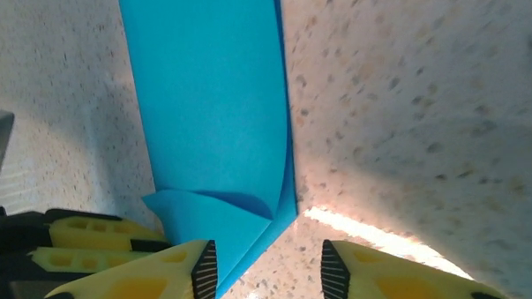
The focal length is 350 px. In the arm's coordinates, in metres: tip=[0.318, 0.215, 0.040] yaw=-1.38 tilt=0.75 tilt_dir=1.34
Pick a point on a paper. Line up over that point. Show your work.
Paper: at (210, 90)
Spot straight below the gripper: (332, 216)
Offset right in the picture ≈ -0.058 m
Offset up in the picture ≈ 0.042 m
Picture right, in the arm's axes = (cos(yaw), sin(yaw)) = (cos(-1.38), sin(-1.38)) = (0.190, -0.982)
Picture up, in the arm's axes = (-sin(yaw), cos(yaw)) = (0.982, 0.190)
Move = offset right · picture right + offset up · picture up = -0.058 · (0.190, -0.982) + 0.042 · (0.982, 0.190) = (0.030, 0.065) m
Target = tip + move = (0.318, 0.215) + (0.030, 0.065) = (0.348, 0.280) m
Length of the move = √(0.030² + 0.065²) = 0.072 m
Already lined up (within 0.02 m)? 0.072 ≥ 0.02, so no
